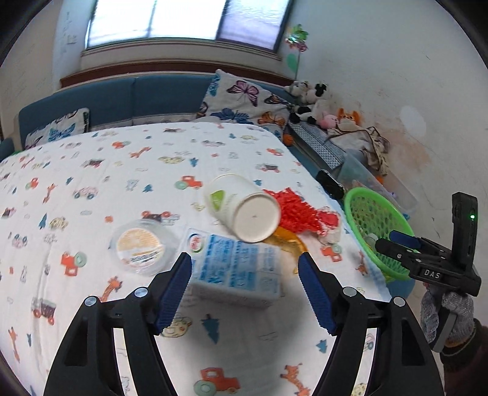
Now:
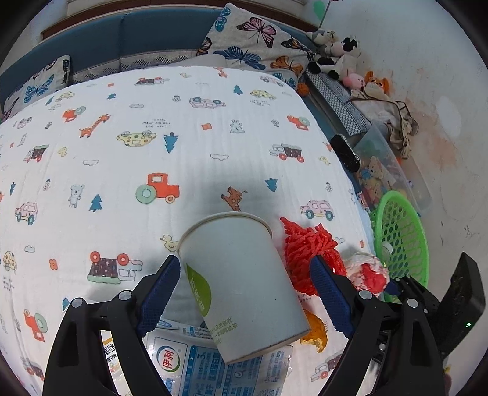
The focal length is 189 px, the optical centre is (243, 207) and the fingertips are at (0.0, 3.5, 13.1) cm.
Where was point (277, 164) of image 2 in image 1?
[261, 173]
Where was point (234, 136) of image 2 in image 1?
[232, 159]
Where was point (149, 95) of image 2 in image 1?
[174, 138]
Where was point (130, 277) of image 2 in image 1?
[170, 222]
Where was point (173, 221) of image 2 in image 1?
[199, 197]
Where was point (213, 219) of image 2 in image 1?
[226, 175]
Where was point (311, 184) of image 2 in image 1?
[285, 183]
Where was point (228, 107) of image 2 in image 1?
[227, 146]
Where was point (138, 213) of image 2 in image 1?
[176, 193]
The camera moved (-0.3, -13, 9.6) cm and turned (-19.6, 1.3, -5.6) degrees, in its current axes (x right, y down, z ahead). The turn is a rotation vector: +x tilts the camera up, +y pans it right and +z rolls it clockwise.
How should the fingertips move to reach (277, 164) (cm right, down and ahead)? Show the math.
In image 1: (261, 173)
Lens distortion: small
Corrected for the turn = (261, 173) rotated by (19.6, -1.3, 5.6) degrees = (266, 101)
Disparity in y = 101 - 164 = -63 px
Pixels from centre = 101 - 207 = -106 px
Depth = (focal length · move down - pixels from centre · move ahead) / disparity = (189 · (-13) - (-106) · 9.6) / (-63) = (-2457 - (-1017.6)) / (-63) = -1439.4 / (-63) = 22.8 cm
Right of the camera ≈ 4.2 cm
Down from the camera ≈ -5.4 cm
From the fingertips = (right, down, depth) - fingertips = (4.2, -5.4, 22.8) - (0.0, 3.5, 13.1) = (4.2, -8.9, 9.7) cm
If I closed now, would that point be between the fingertips? no
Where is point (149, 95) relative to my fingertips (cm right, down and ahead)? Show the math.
In image 1: (174, 138)
Lens distortion: too large to triangulate
Depth ≈ 21.8 cm
Right of the camera ≈ -14.1 cm
Down from the camera ≈ -16.8 cm
From the fingertips = (right, down, depth) - fingertips = (-14.1, -16.8, 21.8) - (0.0, 3.5, 13.1) = (-14.1, -20.3, 8.7) cm
If I closed now, would that point be between the fingertips? no
